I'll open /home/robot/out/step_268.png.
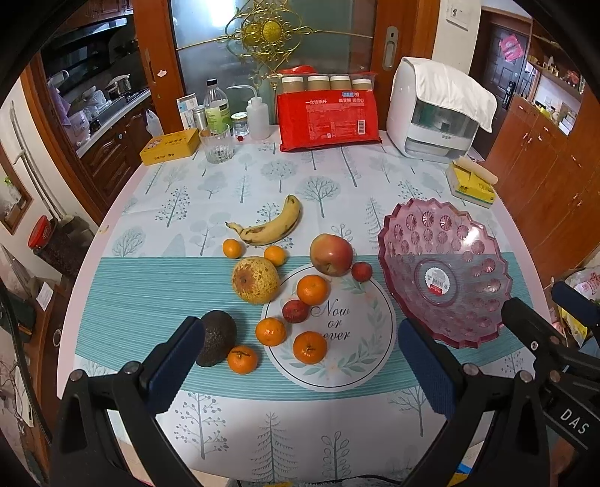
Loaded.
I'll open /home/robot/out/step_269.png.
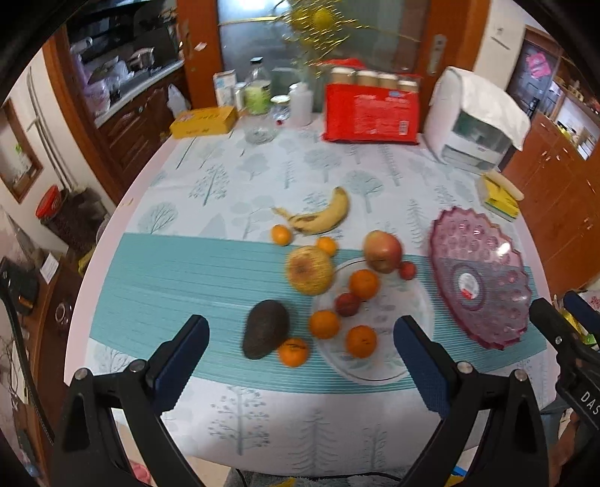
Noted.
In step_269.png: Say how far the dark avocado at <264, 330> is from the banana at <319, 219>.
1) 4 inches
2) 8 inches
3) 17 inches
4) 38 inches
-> 2)
